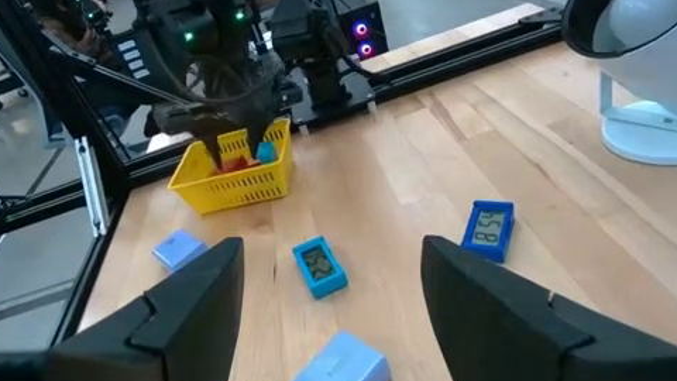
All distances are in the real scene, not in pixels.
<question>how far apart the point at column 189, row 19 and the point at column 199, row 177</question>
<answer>roughly 0.246 meters</answer>
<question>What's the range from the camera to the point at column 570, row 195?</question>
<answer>roughly 0.443 meters</answer>
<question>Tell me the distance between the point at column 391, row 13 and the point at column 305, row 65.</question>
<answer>roughly 3.222 meters</answer>
